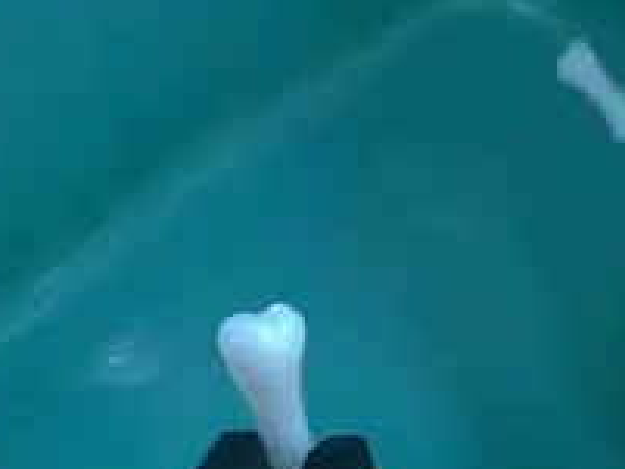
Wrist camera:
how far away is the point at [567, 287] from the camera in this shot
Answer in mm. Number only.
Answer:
219
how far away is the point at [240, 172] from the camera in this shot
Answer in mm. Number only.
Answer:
232
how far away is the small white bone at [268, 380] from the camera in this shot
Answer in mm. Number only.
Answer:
99
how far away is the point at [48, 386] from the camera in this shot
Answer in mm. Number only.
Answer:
221
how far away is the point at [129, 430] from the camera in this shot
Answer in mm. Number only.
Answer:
217
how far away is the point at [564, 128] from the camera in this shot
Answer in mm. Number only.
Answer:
229
